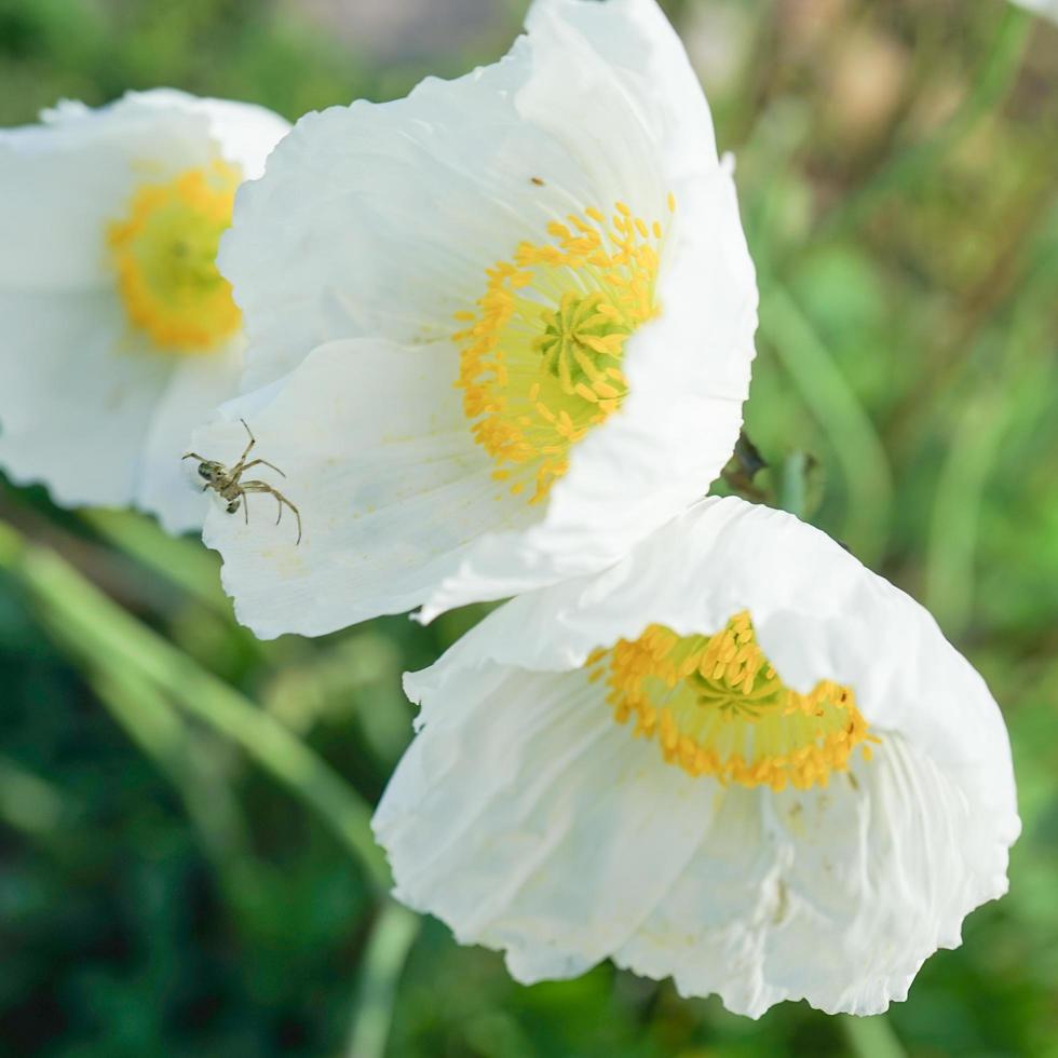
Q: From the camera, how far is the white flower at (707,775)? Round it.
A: 24 centimeters
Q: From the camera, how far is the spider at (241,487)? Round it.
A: 23 centimeters
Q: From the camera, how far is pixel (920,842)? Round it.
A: 23 centimeters
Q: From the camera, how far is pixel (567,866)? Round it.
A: 24 centimeters
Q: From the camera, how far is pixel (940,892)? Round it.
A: 22 centimeters
